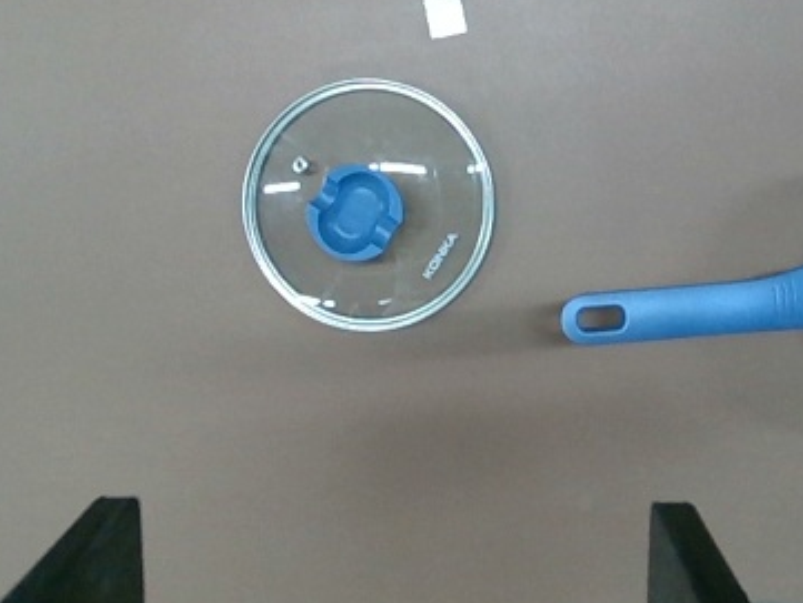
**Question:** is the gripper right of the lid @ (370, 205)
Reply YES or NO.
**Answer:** YES

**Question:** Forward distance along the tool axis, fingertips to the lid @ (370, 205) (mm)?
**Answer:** 383 millimetres

